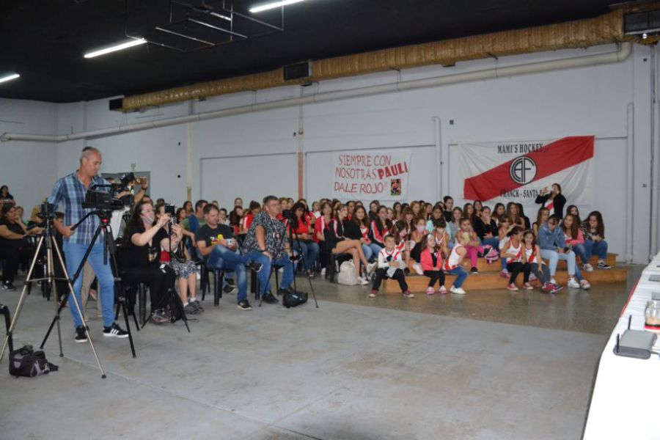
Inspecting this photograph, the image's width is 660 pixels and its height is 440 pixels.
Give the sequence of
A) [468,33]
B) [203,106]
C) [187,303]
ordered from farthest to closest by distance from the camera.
1. [203,106]
2. [468,33]
3. [187,303]

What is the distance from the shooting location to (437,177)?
11.0 metres

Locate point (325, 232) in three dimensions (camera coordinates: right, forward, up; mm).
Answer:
(-76, 8562, -206)

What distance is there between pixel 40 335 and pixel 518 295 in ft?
18.2

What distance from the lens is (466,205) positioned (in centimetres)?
922

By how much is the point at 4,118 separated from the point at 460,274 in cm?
1634

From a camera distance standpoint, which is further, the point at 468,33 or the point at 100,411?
the point at 468,33

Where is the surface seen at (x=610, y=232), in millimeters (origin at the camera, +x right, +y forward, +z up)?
(4970, 9461, -214)

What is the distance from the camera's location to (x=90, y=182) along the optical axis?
4648 mm

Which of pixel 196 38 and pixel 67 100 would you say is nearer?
pixel 196 38

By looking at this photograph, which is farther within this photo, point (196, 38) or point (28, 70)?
point (28, 70)

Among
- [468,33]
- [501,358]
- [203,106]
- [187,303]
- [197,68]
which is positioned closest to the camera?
[501,358]

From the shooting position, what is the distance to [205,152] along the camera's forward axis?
15.1m

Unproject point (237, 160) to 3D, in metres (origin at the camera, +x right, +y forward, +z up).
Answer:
(-2.50, 14.48, 1.60)

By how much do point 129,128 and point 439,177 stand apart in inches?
405

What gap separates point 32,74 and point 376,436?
46.2 feet

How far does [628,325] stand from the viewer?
2.47 metres

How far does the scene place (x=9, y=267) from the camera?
302 inches

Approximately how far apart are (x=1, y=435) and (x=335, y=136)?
1024 centimetres

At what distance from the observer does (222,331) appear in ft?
16.7

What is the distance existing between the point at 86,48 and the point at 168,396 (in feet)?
31.4

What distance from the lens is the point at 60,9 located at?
8.43 metres

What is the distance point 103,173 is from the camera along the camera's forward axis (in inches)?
703
